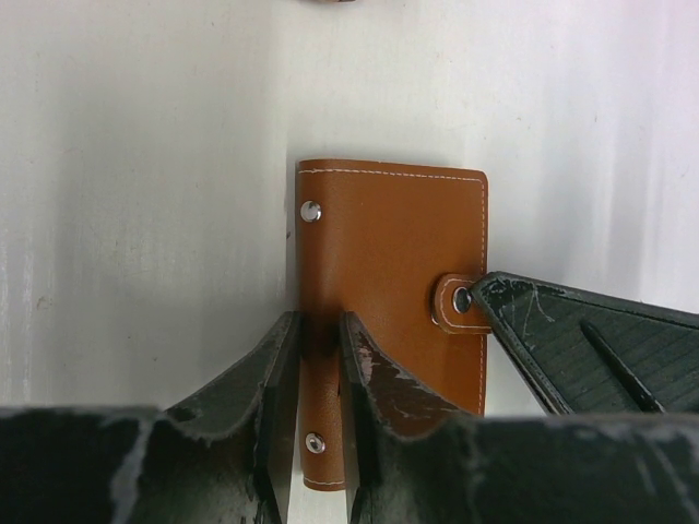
(1) Looking at the image, how far left or right of the fingertips is the brown card holder @ (393,217) in centimeters?
Solution: right by 2.5 cm
(2) How far does the TCP still need to travel forward to reach the level of the brown card holder @ (393,217) in centimeters?
Solution: about 2.7 cm
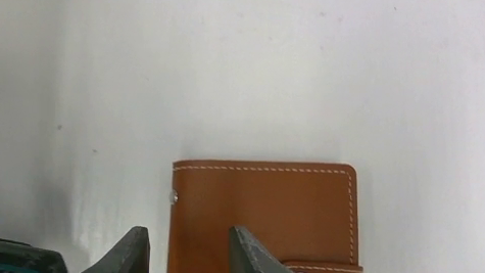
(3) Looking at the image, how far left or right of the fingertips is the brown card holder @ (285,198) in centimeters?
Solution: right by 4.1 cm
(4) How far does the TCP still need to travel forward to reach the level of the brown card holder @ (285,198) in centimeters?
Solution: about 3.1 cm
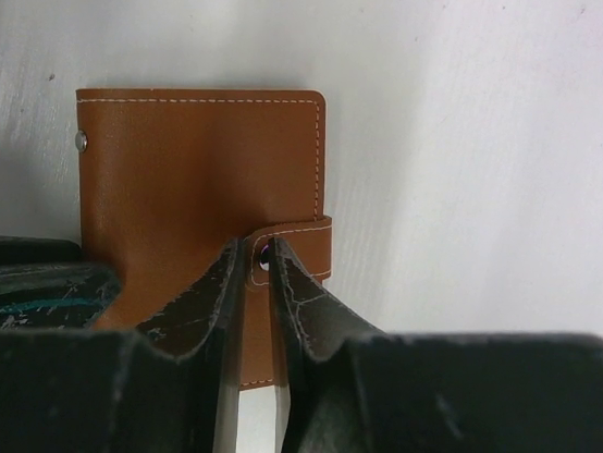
(5) Looking at the image, how far left or right of the fingertips is the brown card holder @ (202,158) in centimeters?
Solution: left by 1.7 cm
(6) How far does the TCP still need to travel forward to reach the level of the brown card holder @ (202,158) in centimeters?
Solution: about 2.3 cm
